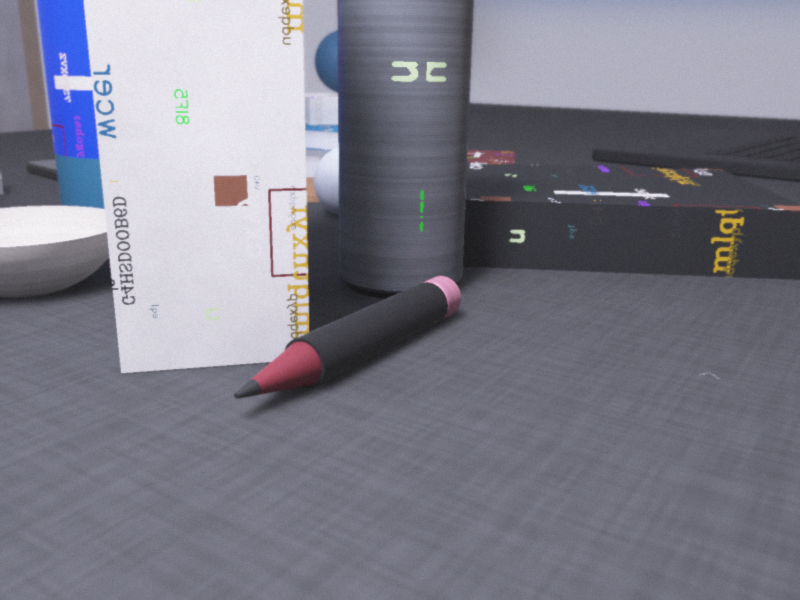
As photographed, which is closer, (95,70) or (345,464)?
(345,464)

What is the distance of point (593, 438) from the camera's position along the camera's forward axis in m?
0.200

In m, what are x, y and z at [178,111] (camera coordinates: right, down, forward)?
(-0.062, -0.053, 0.215)

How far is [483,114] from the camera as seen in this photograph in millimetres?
1374

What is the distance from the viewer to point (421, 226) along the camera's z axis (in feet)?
0.982

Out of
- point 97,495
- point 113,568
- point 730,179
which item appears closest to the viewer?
point 113,568

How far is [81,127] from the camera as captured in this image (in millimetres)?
405

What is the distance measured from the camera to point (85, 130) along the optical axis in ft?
1.326

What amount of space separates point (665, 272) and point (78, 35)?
31.3 cm

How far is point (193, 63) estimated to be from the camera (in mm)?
213

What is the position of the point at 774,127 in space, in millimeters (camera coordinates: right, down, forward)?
(585, -270, 1198)

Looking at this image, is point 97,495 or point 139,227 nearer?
point 97,495

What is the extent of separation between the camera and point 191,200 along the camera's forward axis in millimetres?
223

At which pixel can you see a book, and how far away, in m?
(628, 221), 0.350 m

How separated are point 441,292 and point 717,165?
49.7cm

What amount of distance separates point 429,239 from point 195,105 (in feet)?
0.377

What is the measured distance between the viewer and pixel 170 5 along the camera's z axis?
0.679ft

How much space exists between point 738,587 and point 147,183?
0.178m
